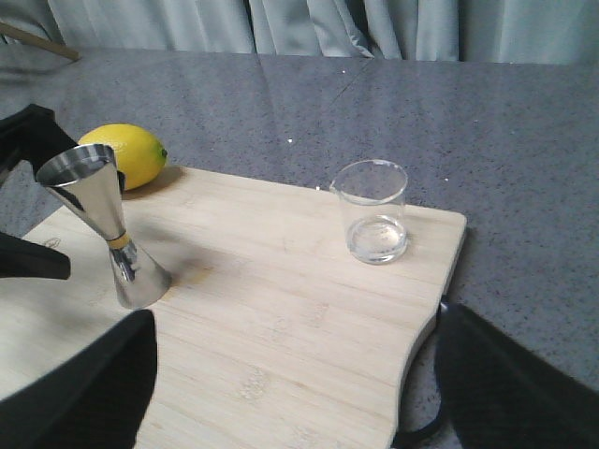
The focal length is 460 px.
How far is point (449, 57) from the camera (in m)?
0.615
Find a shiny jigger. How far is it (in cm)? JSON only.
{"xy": [80, 177], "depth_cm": 28.6}
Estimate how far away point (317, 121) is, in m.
0.550
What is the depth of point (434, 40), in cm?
61.2
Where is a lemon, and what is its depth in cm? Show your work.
Pixel: (140, 153)
Endpoints: (102, 125), (154, 177)
Size in pixels = √((154 - 102)² + (177 - 125)²) = 74 px
Physical size ≈ 6.7 cm
Distance = focal length × physical size / size in pixels = 460 × 6.7 / 74 = 41.6 cm
